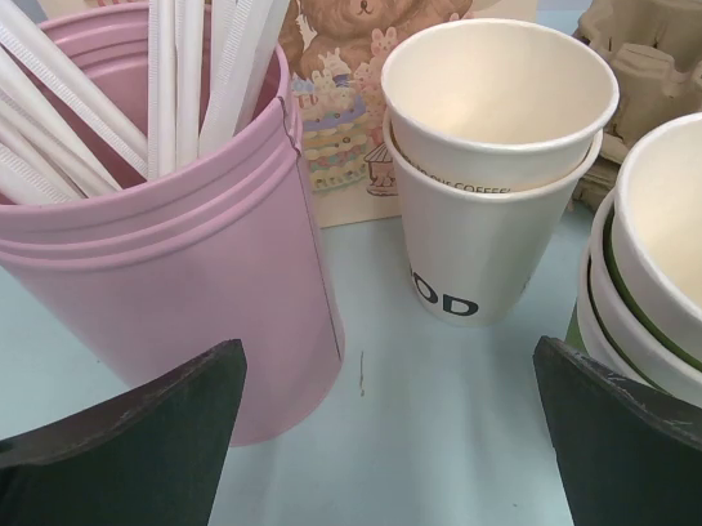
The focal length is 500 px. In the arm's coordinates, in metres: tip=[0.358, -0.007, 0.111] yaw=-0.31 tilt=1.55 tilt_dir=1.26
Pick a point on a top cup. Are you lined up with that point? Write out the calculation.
Top cup: at (499, 102)
Going straight down, the gripper lands at: (401, 459)
Offset right in the picture ≈ 0.051 m
Offset up in the picture ≈ 0.134 m
Picture right, in the arm's axes = (cos(yaw), sin(yaw)) = (cos(-0.31), sin(-0.31)) = (0.952, -0.305)
Picture up, in the arm's axes = (-sin(yaw), cos(yaw)) = (0.305, 0.952)
Move = offset right × picture right + offset up × picture up = 0.051 × (0.952, -0.305) + 0.134 × (0.305, 0.952) = (0.089, 0.112) m
Goal = tip + move = (0.358, -0.007) + (0.089, 0.112) = (0.447, 0.105) m
Distance to move = √(0.089² + 0.112²) = 0.143 m
Lined up (within 0.02 m)? 0.143 ≥ 0.02, so no
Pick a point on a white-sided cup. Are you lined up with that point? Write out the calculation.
White-sided cup: at (475, 244)
Going straight down, the gripper lands at: (401, 459)
Offset right in the picture ≈ 0.034 m
Offset up in the picture ≈ 0.059 m
Picture right, in the arm's axes = (cos(yaw), sin(yaw)) = (cos(-0.31), sin(-0.31)) = (0.952, -0.305)
Picture up, in the arm's axes = (-sin(yaw), cos(yaw)) = (0.305, 0.952)
Move = offset right × picture right + offset up × picture up = 0.034 × (0.952, -0.305) + 0.059 × (0.305, 0.952) = (0.050, 0.046) m
Goal = tip + move = (0.358, -0.007) + (0.050, 0.046) = (0.408, 0.039) m
Distance to move = √(0.050² + 0.046²) = 0.068 m
Lined up (within 0.02 m)? 0.068 ≥ 0.02, so no
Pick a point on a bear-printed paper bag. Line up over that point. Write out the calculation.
Bear-printed paper bag: at (349, 14)
Going straight down, the gripper lands at: (401, 459)
Offset right in the picture ≈ -0.017 m
Offset up in the picture ≈ 0.153 m
Picture right, in the arm's axes = (cos(yaw), sin(yaw)) = (cos(-0.31), sin(-0.31)) = (0.952, -0.305)
Picture up, in the arm's axes = (-sin(yaw), cos(yaw)) = (0.305, 0.952)
Move = offset right × picture right + offset up × picture up = -0.017 × (0.952, -0.305) + 0.153 × (0.305, 0.952) = (0.030, 0.151) m
Goal = tip + move = (0.358, -0.007) + (0.030, 0.151) = (0.388, 0.144) m
Distance to move = √(0.030² + 0.151²) = 0.154 m
Lined up already (within 0.02 m)? 0.154 ≥ 0.02, so no
